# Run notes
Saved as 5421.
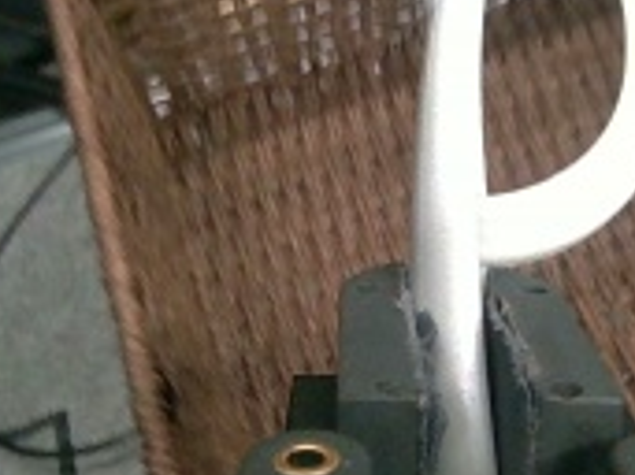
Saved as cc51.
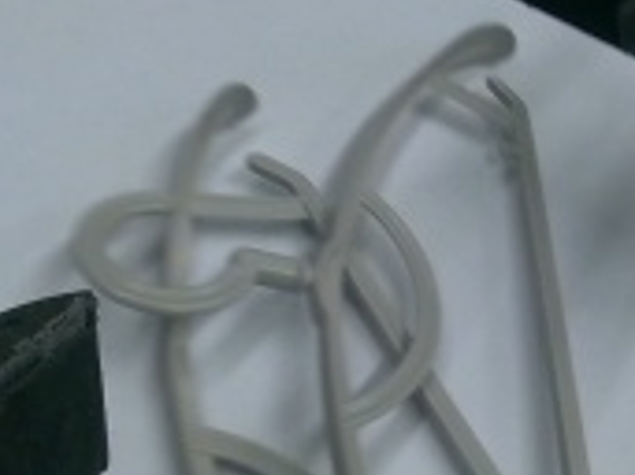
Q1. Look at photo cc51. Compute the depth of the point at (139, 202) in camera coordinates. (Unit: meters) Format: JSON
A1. {"estimate_m": 0.333}

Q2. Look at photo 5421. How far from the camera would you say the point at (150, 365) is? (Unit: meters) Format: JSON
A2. {"estimate_m": 0.169}

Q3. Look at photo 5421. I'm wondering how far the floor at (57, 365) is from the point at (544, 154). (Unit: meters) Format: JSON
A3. {"estimate_m": 0.942}

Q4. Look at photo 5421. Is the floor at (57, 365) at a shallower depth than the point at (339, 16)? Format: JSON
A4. {"estimate": false}

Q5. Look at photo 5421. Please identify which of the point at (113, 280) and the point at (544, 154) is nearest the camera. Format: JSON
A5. {"estimate": "point at (113, 280)"}

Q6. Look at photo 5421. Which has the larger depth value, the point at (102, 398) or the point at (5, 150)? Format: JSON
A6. {"estimate": "point at (5, 150)"}

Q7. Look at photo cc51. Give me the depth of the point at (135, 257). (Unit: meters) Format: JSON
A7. {"estimate_m": 0.323}

